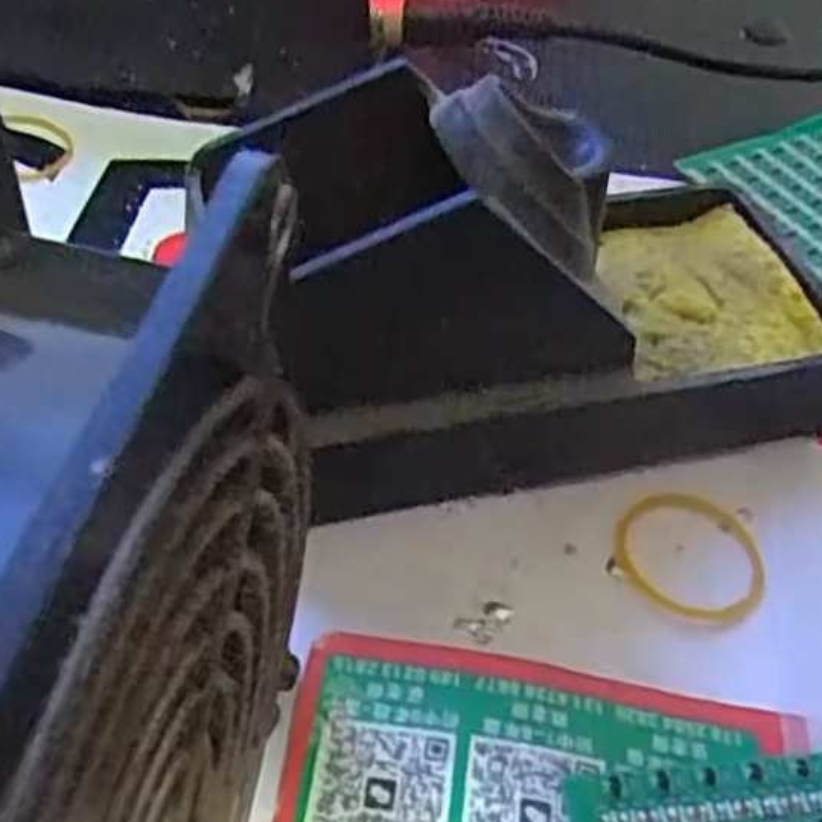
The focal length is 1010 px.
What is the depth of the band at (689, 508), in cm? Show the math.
Edge pixels: (611, 560), (762, 560)
Physical size ≈ 3.3 cm
Size in pixels = 762 − 611 = 151 px
Depth = focal length × physical size / size in pixels = 1010 × 3.3 / 151 = 22.1 cm
